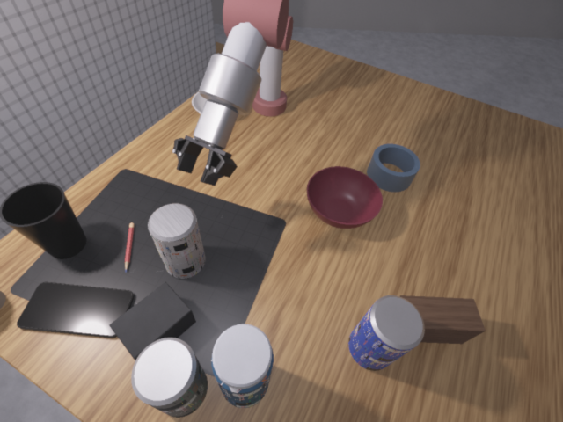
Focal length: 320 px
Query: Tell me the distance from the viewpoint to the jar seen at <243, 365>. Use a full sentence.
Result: The distance between the lens and the jar seen at <243, 365> is 32.3 cm.
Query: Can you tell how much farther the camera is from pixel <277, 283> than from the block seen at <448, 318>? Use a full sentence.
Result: The difference in camera distance, pixel <277, 283> minus the block seen at <448, 318>, is 8.3 cm.
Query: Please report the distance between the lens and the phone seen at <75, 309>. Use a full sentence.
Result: The estimated depth of the phone seen at <75, 309> from the camera is 48.1 cm.
